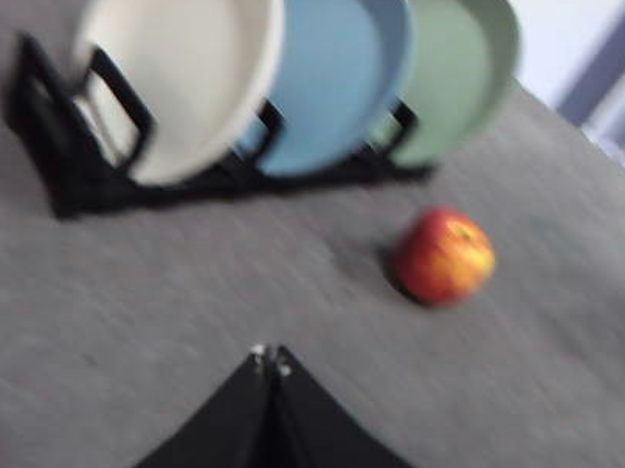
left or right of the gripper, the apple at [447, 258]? right
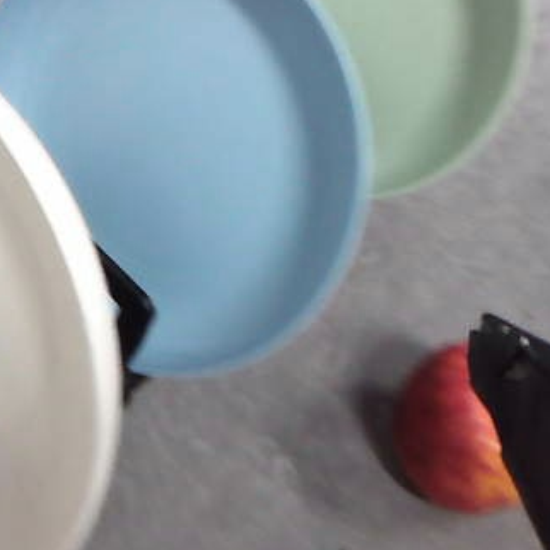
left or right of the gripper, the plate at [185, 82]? left
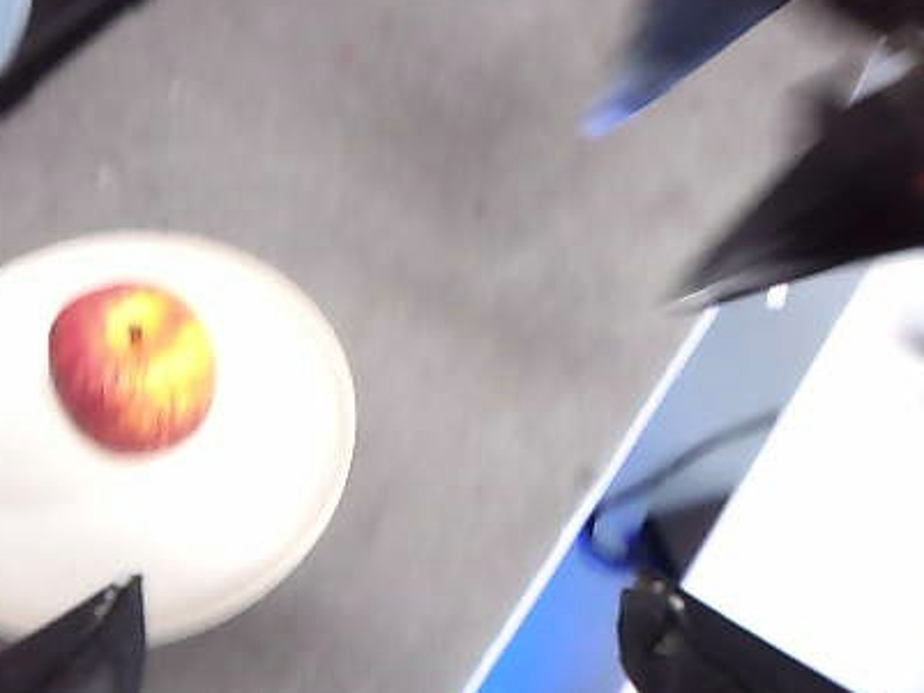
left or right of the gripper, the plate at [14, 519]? left
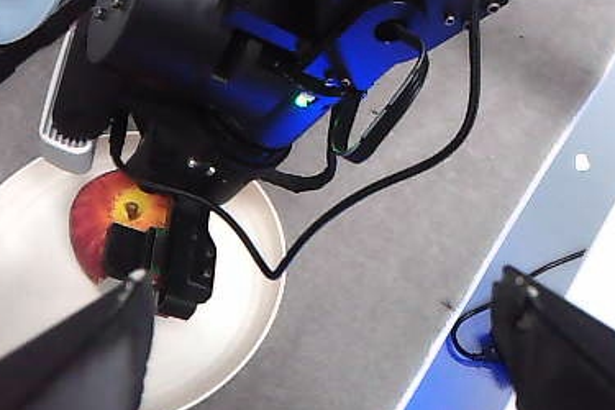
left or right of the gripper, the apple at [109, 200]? left
